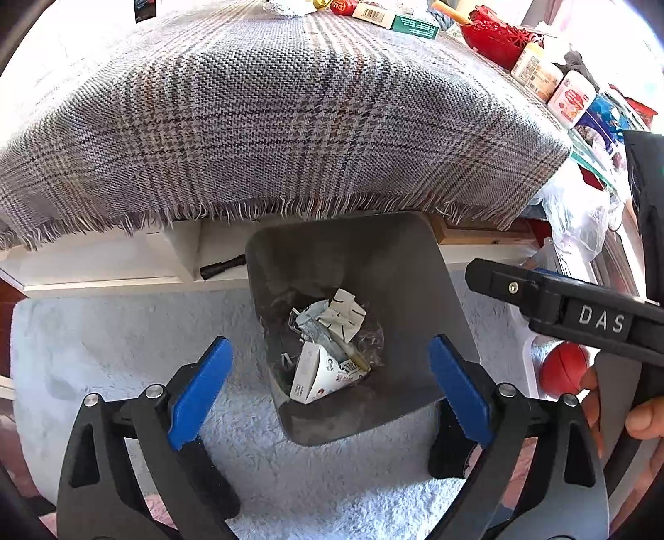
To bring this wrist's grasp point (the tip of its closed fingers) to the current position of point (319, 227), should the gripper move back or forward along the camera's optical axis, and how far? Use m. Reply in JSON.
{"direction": "forward", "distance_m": 0.109}

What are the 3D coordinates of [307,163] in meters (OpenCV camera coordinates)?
(-0.019, -0.078, 0.181)

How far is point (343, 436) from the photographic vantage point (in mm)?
167

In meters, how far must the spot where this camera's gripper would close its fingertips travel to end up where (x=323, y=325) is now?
0.27

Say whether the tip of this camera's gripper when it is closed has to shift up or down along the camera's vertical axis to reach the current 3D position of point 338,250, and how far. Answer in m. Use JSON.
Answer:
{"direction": "up", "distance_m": 0.051}

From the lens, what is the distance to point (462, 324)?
0.738ft

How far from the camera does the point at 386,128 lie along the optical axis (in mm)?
158

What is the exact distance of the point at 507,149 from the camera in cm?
17.6

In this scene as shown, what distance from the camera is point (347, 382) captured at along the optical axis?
1.010 feet

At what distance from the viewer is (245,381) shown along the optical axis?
1.205ft

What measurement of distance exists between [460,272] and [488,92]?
0.45 metres

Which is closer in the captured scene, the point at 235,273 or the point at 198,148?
the point at 198,148

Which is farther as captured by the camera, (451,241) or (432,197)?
(451,241)

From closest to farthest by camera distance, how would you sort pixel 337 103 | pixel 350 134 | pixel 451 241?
pixel 337 103, pixel 350 134, pixel 451 241

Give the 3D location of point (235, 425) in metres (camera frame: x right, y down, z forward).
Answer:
(-0.155, 0.254, 0.334)

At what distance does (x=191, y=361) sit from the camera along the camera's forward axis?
36.2 cm

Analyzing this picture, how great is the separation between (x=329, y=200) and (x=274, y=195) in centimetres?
4.9

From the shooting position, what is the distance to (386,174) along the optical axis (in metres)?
0.20

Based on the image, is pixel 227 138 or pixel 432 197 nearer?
pixel 227 138

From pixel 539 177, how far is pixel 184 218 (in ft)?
1.25

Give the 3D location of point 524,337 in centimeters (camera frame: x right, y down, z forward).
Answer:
(46.7, 16.7, 47.8)

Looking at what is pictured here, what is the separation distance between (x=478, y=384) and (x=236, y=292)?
1.345 ft

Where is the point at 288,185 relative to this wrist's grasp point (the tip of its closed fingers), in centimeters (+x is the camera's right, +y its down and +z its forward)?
(-3.6, -10.2, 7.0)

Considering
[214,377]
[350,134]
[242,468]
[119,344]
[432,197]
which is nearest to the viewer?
[214,377]

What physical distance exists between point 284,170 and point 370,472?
1.506 feet

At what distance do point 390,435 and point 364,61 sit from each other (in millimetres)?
488

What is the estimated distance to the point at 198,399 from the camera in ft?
0.24
